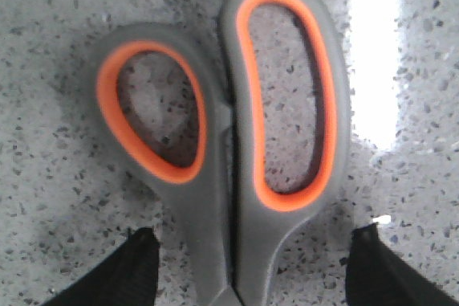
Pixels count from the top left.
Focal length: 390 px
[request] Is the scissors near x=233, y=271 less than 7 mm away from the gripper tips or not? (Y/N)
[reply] N
